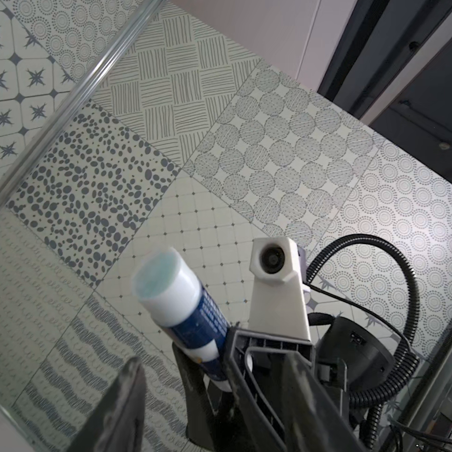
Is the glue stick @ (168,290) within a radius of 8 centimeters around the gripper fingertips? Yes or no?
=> Yes
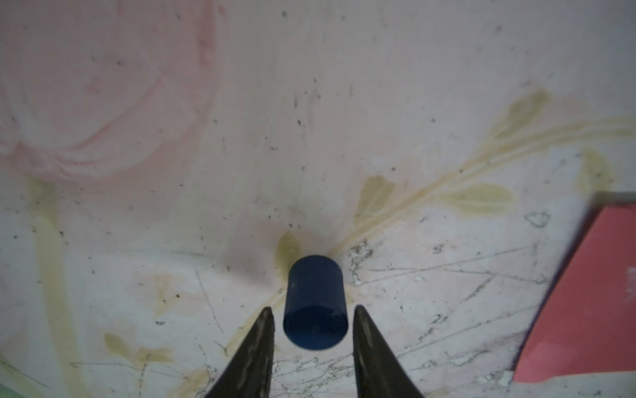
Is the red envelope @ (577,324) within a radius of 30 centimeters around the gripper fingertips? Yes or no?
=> Yes
